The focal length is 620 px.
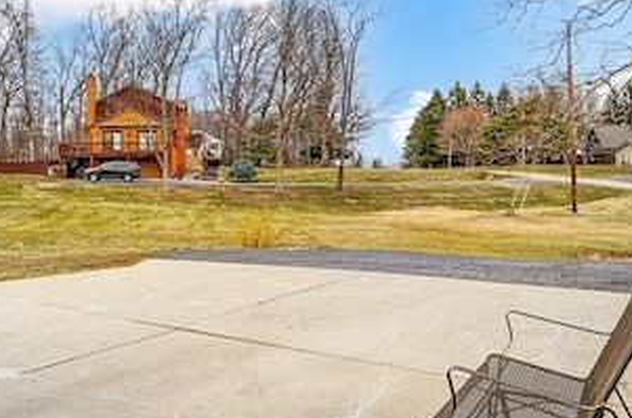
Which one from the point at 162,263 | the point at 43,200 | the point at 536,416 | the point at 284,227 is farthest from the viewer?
the point at 43,200

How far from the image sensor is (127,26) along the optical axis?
3406cm

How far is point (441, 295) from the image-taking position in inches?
259

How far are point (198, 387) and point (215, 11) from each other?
28845 mm

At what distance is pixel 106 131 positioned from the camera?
32848 mm

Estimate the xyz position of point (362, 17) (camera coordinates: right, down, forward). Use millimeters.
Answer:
(1881, -8454, 27238)

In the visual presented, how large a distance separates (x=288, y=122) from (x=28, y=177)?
514 inches

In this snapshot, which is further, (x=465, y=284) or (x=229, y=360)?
(x=465, y=284)

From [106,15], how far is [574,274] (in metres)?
33.0

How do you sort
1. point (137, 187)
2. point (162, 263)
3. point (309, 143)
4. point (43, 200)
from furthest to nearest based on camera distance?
point (309, 143) → point (137, 187) → point (43, 200) → point (162, 263)

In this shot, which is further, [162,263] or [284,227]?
[284,227]

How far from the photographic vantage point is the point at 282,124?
2747 centimetres

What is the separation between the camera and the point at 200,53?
102 feet

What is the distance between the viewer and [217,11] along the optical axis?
1197 inches

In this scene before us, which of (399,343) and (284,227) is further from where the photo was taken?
(284,227)

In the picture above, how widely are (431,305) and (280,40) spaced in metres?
24.3

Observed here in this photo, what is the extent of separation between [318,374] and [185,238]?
430 inches

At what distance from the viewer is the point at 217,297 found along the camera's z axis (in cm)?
617

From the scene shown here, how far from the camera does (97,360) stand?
392 centimetres

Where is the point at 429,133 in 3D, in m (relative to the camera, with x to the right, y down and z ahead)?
(8.48, -6.01, 49.63)

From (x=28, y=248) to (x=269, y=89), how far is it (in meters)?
20.5

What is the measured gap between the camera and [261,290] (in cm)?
659

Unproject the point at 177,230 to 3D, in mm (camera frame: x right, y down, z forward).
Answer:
(-3784, 551, 16207)
